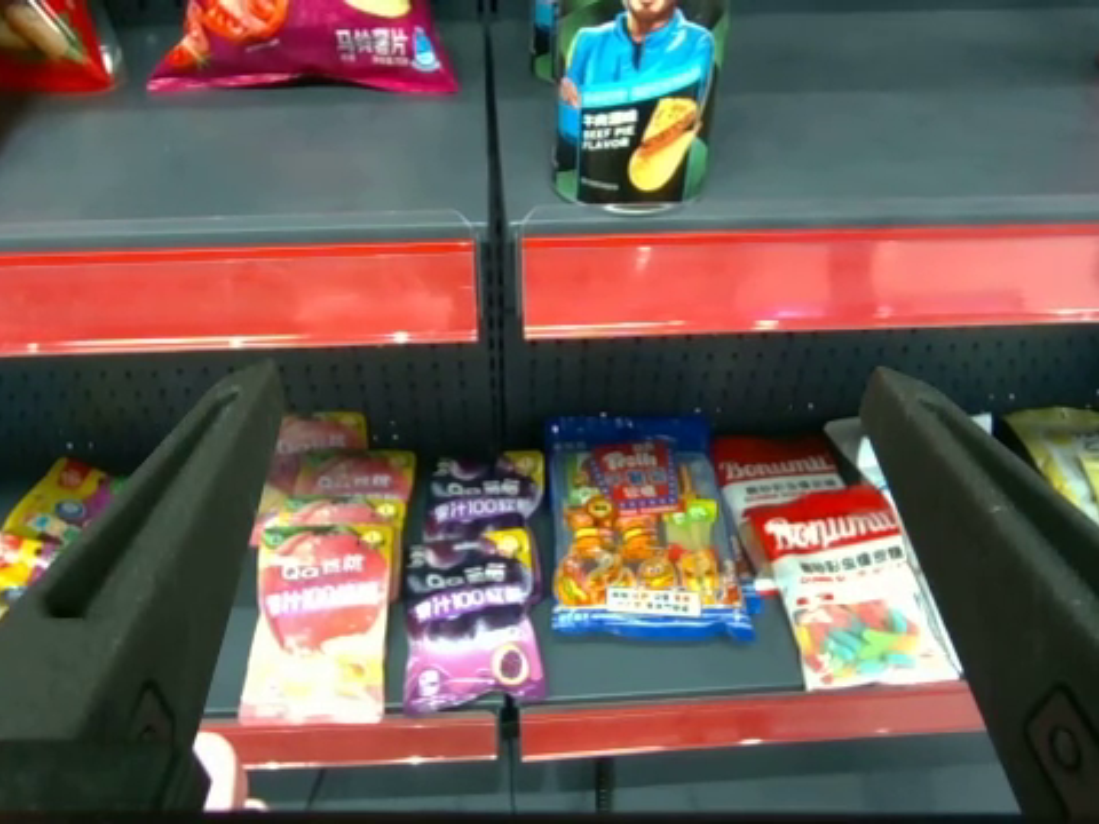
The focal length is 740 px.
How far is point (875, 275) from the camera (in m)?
0.297
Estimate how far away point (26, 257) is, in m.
0.286
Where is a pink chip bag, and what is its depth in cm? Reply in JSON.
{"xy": [255, 42], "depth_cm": 39.2}
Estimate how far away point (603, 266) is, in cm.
28.8
